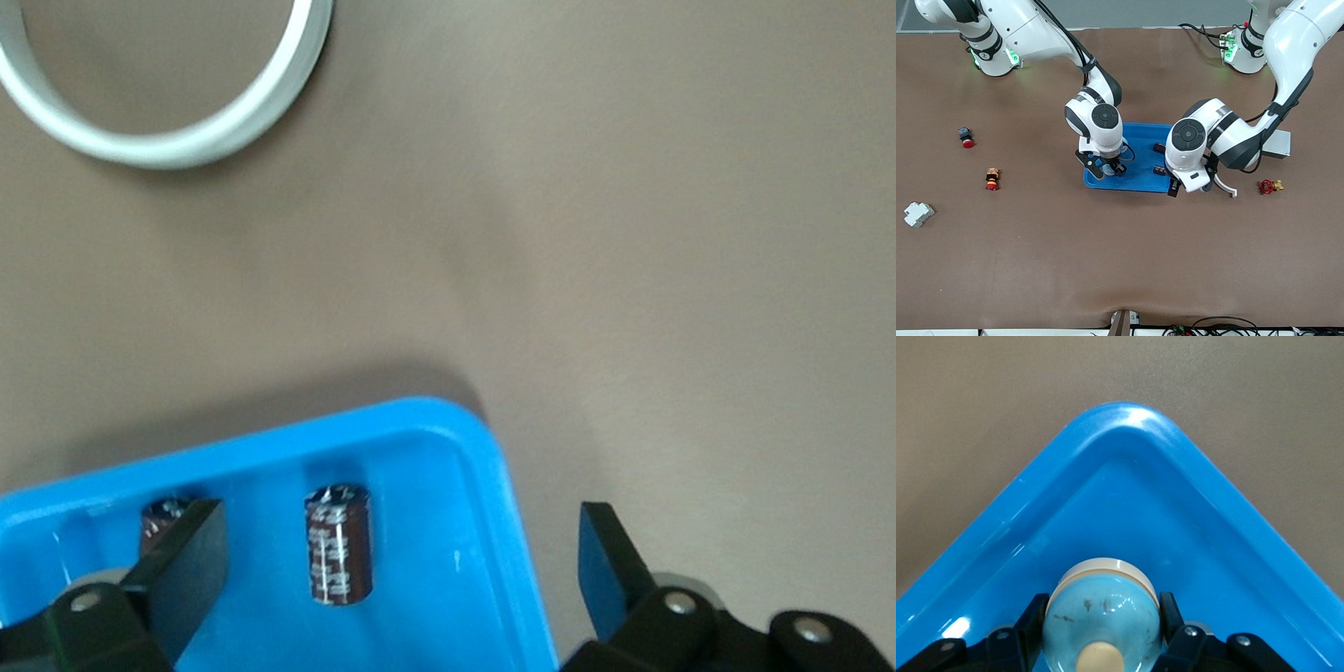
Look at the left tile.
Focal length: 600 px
### width of the brown electrolytic capacitor at <337, 545>? Tell me briefly.
About 25 mm.

### How long do you think the brown electrolytic capacitor at <337, 545> is? Tell me briefly.
I'd guess 49 mm.

### For the tray at <459, 487> and the brown electrolytic capacitor at <337, 545>, whose distance to the camera is larger? Tell me briefly.
It's the tray.

